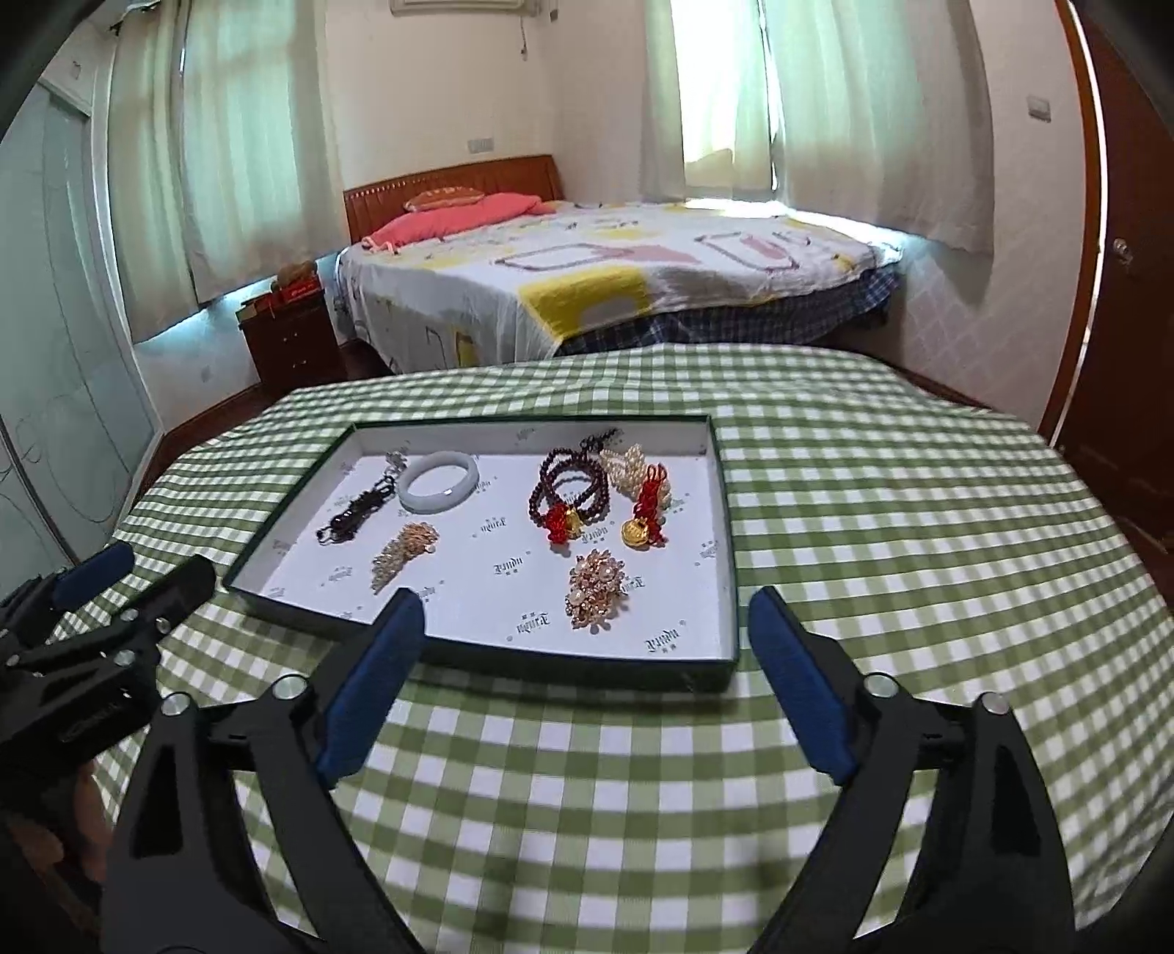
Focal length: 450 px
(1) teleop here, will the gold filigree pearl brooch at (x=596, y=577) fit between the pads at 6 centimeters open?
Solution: yes
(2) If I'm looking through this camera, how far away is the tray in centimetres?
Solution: 26.8 centimeters
